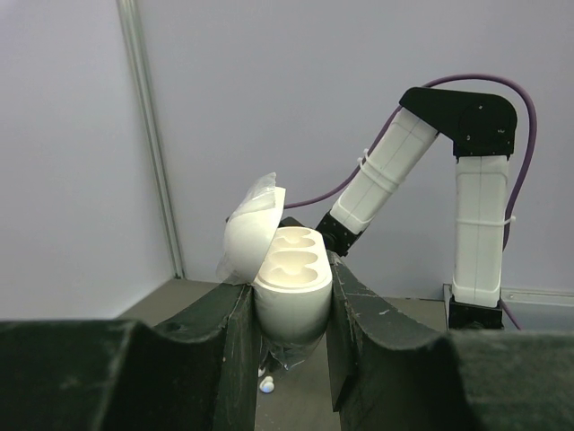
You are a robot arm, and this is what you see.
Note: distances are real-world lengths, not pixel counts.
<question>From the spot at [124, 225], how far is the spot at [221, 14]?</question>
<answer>roughly 54.9 cm</answer>
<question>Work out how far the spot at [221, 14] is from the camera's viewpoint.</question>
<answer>roughly 78.7 cm</answer>
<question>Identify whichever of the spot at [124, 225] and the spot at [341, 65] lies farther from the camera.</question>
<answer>the spot at [124, 225]</answer>
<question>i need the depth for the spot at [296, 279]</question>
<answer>roughly 10.2 cm</answer>
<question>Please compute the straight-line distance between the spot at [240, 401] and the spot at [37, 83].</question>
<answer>roughly 80.3 cm</answer>
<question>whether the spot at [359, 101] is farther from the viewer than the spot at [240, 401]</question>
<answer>yes</answer>
